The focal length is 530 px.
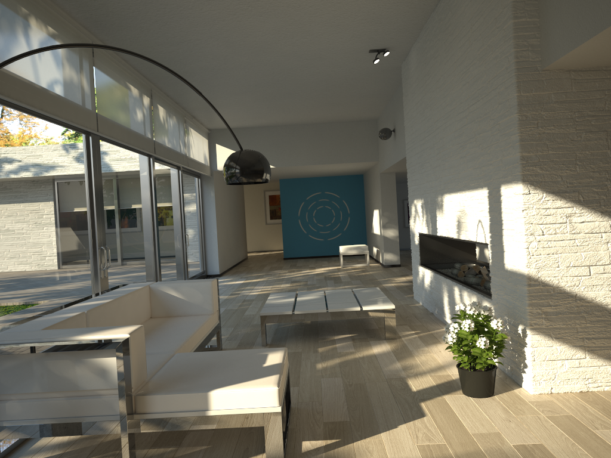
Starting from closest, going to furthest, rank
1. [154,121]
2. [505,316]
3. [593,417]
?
[593,417] < [505,316] < [154,121]

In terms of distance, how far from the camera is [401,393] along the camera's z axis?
132 inches

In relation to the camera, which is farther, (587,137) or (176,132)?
(176,132)

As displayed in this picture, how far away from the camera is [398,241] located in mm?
10905

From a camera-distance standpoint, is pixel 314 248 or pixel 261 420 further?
pixel 314 248

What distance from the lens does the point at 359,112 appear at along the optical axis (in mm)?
9956

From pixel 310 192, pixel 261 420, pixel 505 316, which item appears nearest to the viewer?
pixel 261 420

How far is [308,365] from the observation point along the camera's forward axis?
4.11m

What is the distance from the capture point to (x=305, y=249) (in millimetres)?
14372

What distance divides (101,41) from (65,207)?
6.21 ft

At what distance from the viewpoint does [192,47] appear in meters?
5.72

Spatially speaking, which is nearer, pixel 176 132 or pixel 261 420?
pixel 261 420

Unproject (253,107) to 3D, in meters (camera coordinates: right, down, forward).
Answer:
(-0.89, -1.95, 9.00)

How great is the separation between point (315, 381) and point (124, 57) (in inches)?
168

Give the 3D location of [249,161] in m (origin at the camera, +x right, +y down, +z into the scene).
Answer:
(-0.32, -0.34, 2.98)

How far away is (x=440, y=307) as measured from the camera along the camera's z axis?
5.46m

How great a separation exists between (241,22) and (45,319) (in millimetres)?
3346

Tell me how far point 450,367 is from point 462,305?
29.4 inches

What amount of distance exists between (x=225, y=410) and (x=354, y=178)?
12.2m

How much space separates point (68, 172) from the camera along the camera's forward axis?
4.68 m

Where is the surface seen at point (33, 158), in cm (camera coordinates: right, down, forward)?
(-210, -49, 409)

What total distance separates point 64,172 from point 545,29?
3866mm

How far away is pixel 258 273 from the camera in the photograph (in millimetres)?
11231
